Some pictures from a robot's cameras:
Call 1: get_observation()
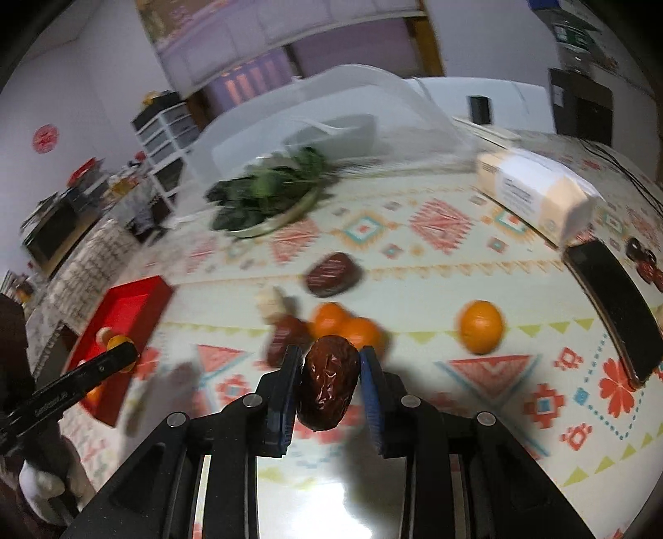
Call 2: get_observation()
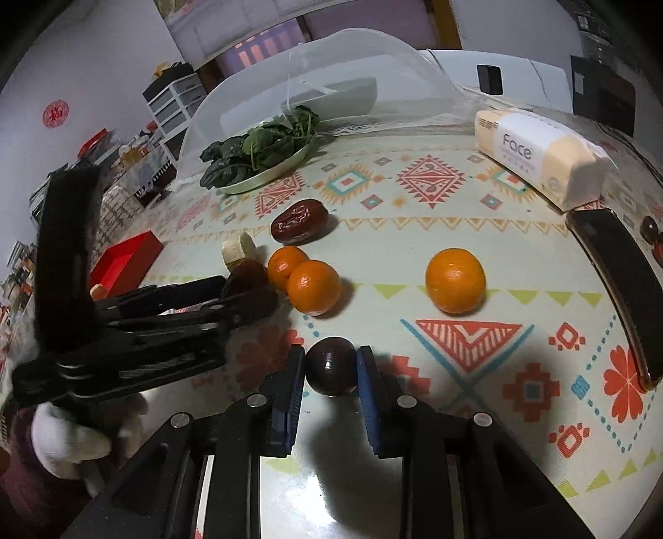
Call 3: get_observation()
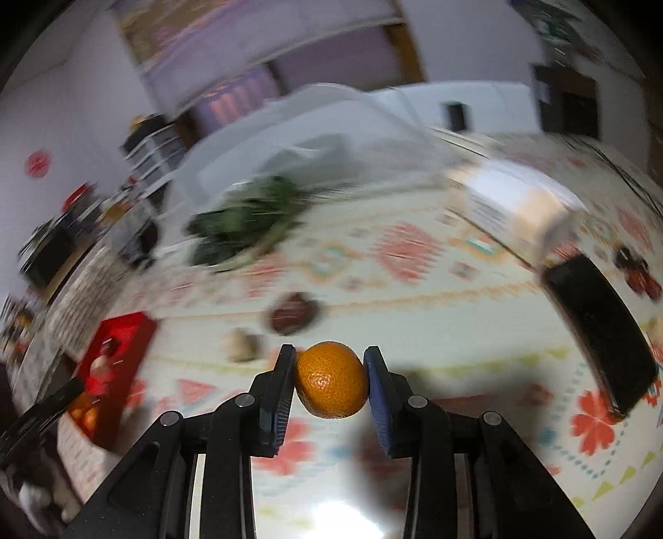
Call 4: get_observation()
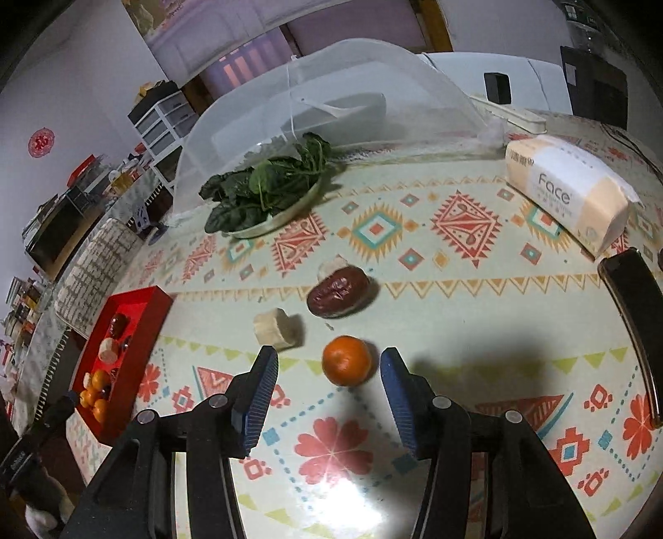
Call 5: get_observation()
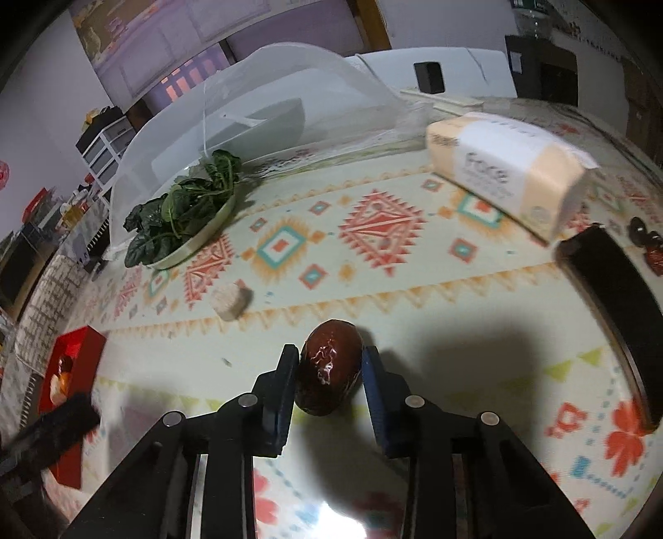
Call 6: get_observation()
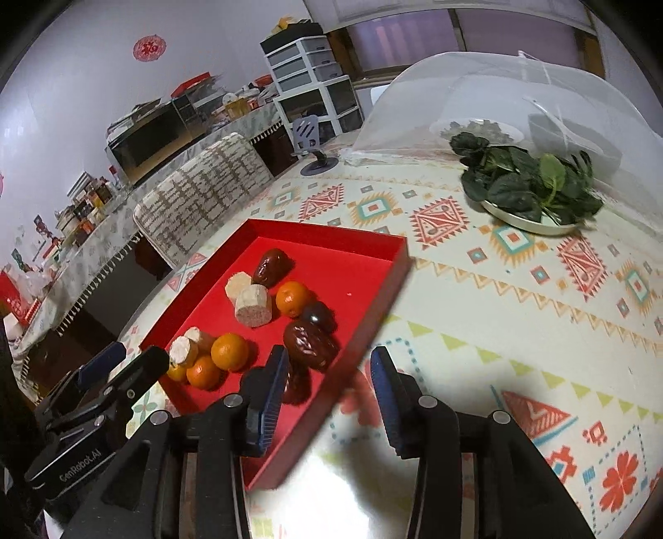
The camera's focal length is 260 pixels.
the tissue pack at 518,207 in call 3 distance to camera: 6.8 in.
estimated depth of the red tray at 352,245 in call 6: 10.4 in.
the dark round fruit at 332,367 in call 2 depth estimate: 4.3 in.
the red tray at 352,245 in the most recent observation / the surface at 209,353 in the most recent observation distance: 7.2 in.
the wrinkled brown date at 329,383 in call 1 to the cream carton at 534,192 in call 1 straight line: 10.3 in.
